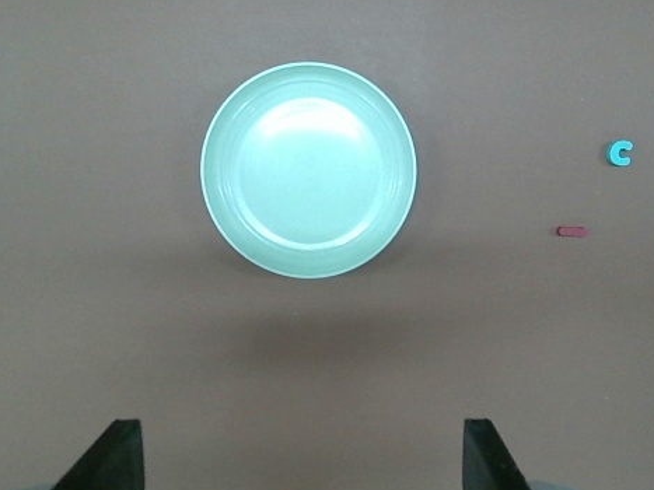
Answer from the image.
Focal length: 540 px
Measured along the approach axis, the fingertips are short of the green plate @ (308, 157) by 0.361 m.
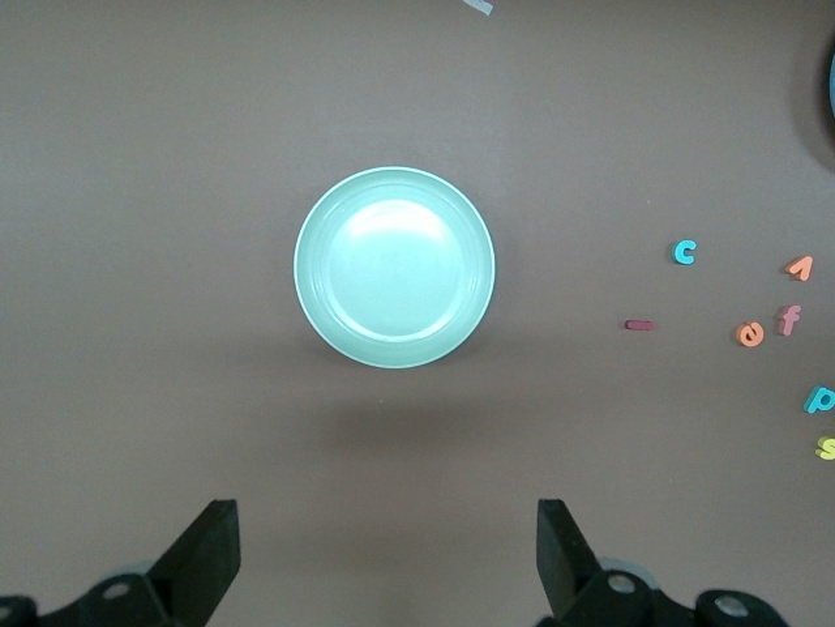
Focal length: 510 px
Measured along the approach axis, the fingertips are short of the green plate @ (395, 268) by 0.362 m.
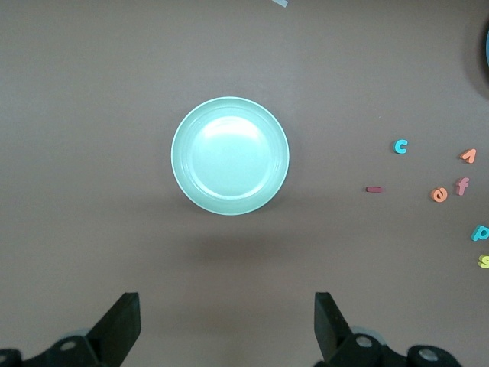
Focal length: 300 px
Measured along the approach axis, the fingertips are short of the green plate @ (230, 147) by 0.359 m.
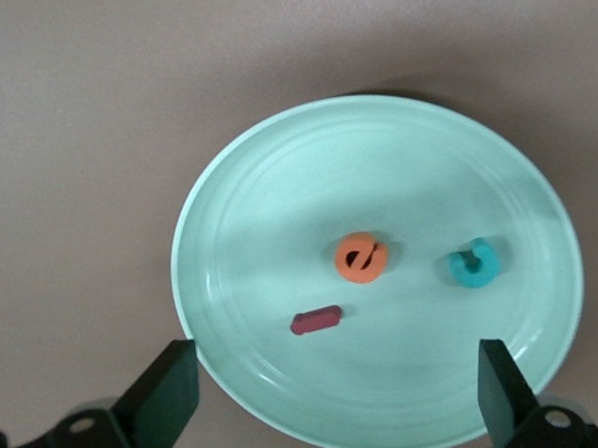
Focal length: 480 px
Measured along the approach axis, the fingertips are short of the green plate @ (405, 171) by 0.067 m.
